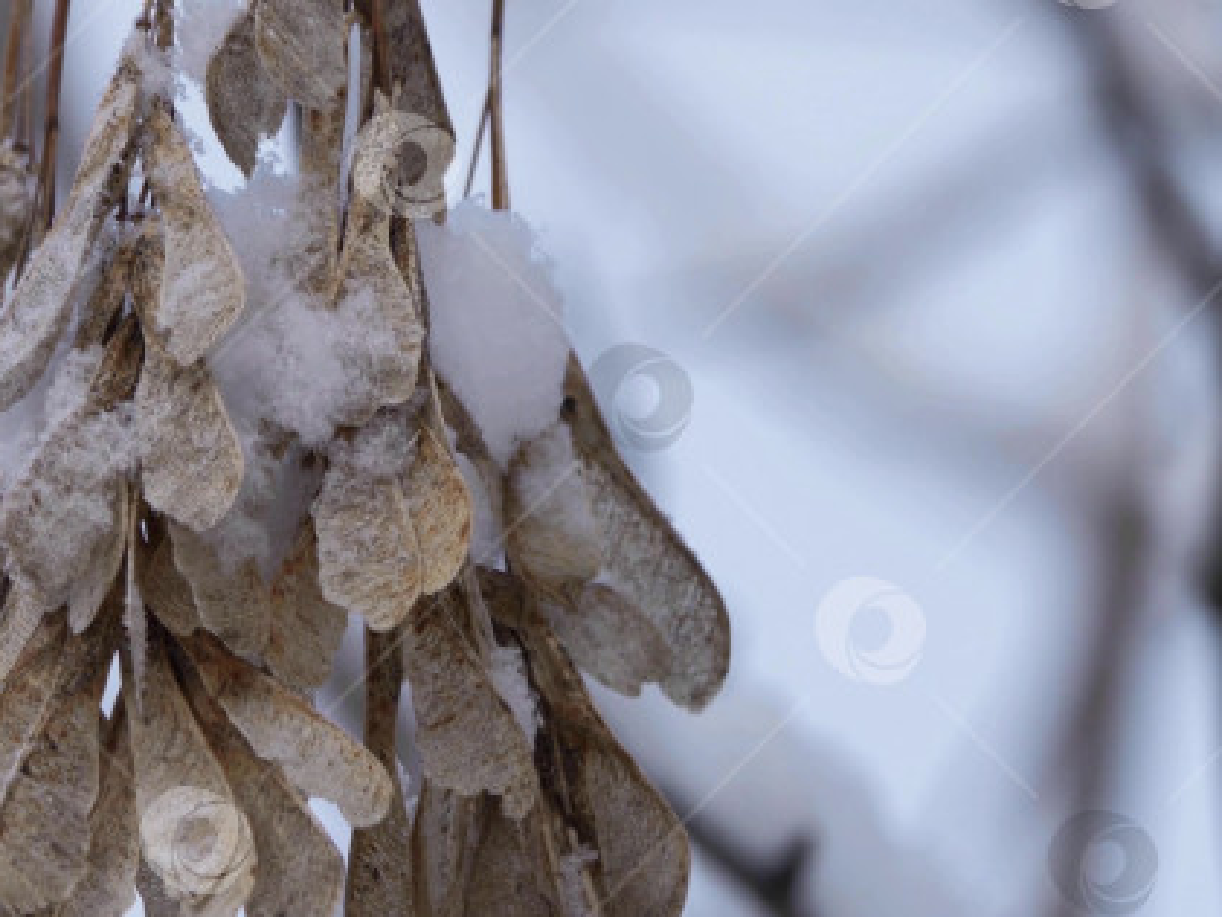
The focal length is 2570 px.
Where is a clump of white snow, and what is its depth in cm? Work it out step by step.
Position in the image: (291, 323)
Edges: (256, 169), (323, 445)
Span in the image = sqrt((323 - 256)^2 + (445 - 169)^2) = 284 px
True span: about 2.4 cm
Depth = focal length * true span / span in the image = 2570 * 2.4 / 284 = 21.7 cm
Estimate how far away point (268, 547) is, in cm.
21.5
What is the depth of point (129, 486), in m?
0.21
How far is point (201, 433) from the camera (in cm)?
20.4
